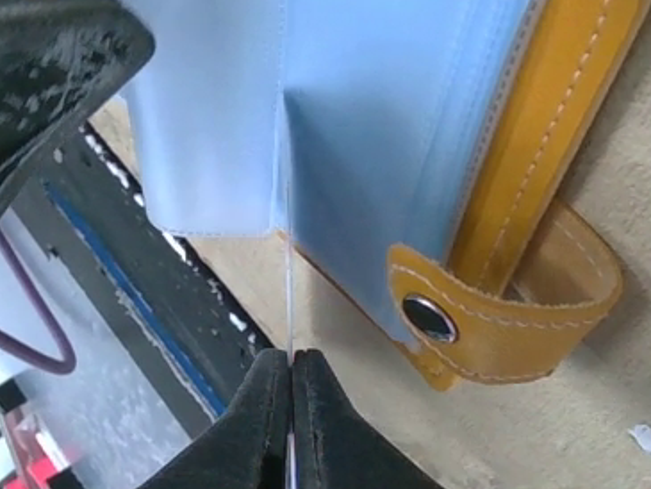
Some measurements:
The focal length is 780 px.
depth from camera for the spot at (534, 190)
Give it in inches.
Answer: Close to 5 inches.
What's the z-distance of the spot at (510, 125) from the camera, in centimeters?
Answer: I'd estimate 12 centimeters.
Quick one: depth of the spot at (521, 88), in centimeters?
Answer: The camera is 11 centimeters from the spot at (521, 88).
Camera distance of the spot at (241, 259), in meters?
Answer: The camera is 0.23 meters from the spot at (241, 259).
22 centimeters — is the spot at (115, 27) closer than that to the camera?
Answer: Yes
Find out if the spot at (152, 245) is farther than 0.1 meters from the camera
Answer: Yes
